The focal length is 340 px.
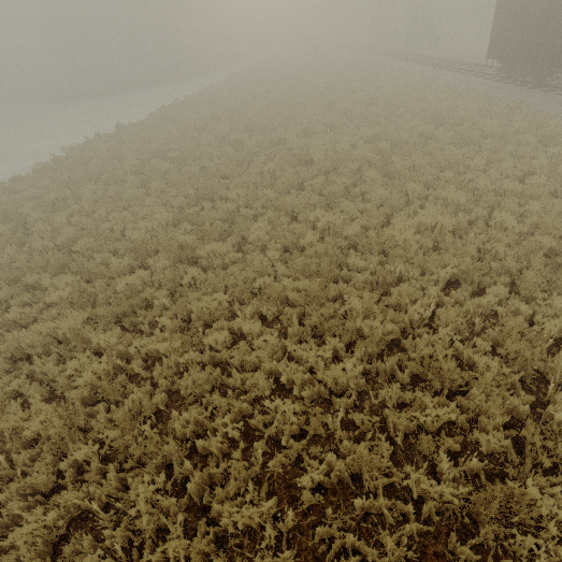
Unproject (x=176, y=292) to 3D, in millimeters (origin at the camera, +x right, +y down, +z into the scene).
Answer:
(-2487, 313, 8455)

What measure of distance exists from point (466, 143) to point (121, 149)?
16.8m

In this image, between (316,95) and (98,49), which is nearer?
(316,95)

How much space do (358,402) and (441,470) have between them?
145 centimetres

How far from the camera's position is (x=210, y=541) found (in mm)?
4006

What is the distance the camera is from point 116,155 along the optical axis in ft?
62.7

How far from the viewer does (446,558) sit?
357 centimetres

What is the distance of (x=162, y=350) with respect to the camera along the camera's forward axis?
6.53 m

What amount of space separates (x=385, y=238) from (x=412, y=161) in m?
5.30

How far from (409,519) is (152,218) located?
11.2m

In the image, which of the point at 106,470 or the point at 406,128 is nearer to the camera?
the point at 106,470

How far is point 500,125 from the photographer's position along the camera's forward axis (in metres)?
14.3

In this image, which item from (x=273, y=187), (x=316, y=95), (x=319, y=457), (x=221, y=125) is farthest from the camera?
(x=316, y=95)

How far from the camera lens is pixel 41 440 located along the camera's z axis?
5526 mm

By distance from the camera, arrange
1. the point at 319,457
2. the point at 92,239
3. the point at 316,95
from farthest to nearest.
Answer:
the point at 316,95, the point at 92,239, the point at 319,457

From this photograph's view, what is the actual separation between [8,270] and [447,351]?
38.8 ft

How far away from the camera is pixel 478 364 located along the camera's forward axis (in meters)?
5.14

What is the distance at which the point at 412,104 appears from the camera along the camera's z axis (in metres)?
20.0

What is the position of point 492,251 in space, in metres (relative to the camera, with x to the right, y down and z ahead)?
(4.68, -0.63, 7.39)

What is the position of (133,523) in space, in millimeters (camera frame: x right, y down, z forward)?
(-1809, 3004, 4142)

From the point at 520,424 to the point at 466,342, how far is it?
1.57 meters
